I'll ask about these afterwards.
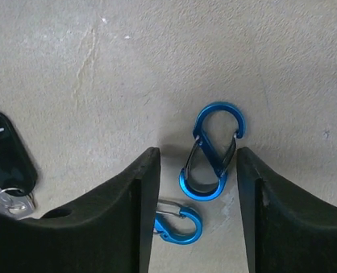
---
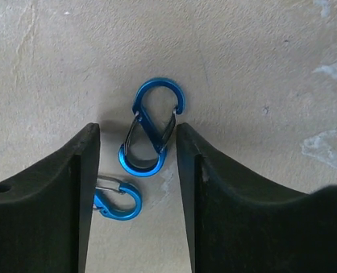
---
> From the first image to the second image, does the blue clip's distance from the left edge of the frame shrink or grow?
shrink
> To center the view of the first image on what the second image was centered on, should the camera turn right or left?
right
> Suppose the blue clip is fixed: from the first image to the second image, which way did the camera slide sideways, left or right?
right
